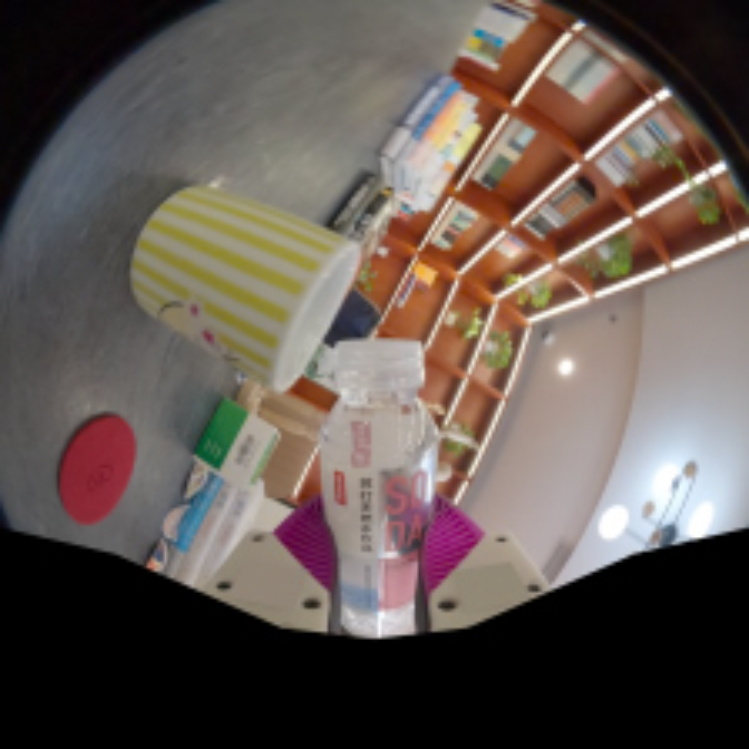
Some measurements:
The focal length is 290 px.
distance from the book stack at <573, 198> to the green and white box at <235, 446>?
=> Straight line: 1896 mm.
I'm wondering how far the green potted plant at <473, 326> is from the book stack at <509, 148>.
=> About 1560 mm apart.
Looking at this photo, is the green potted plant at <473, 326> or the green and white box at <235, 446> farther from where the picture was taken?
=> The green potted plant is more distant.
